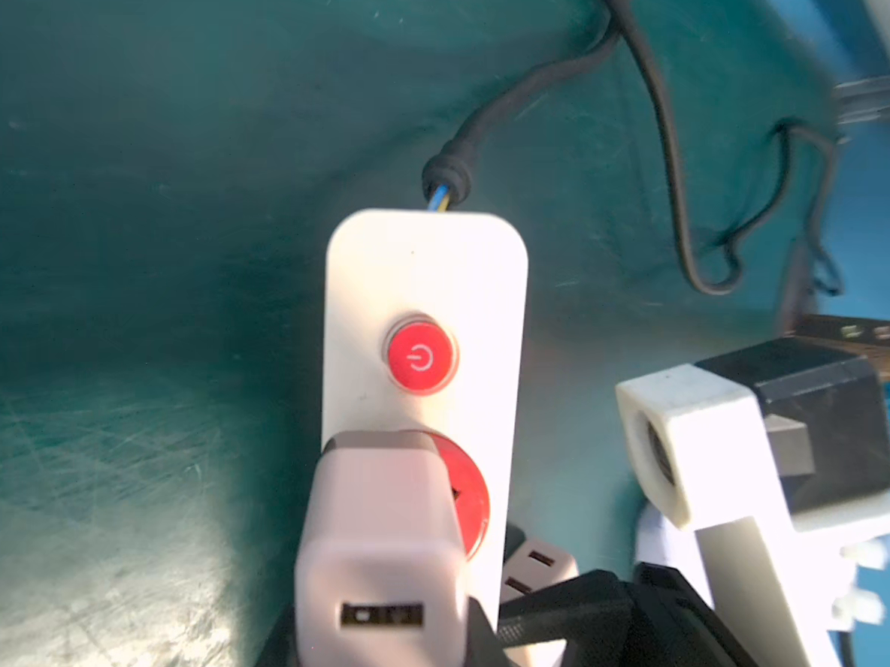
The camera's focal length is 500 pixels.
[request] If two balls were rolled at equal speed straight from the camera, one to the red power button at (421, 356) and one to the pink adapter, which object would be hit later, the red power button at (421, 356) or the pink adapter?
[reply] the red power button
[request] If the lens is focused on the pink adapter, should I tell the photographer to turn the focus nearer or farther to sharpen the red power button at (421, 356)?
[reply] farther
